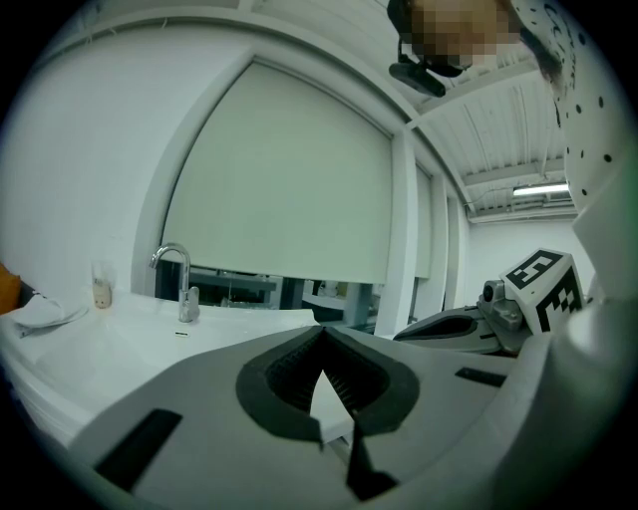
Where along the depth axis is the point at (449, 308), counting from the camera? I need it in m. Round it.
1.88 m.
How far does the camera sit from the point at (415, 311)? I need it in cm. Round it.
170 cm.
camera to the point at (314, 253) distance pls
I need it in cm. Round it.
85 cm.
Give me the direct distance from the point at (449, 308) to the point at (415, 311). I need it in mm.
848 mm.
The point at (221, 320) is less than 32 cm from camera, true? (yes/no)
No.
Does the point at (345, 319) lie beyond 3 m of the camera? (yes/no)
No.
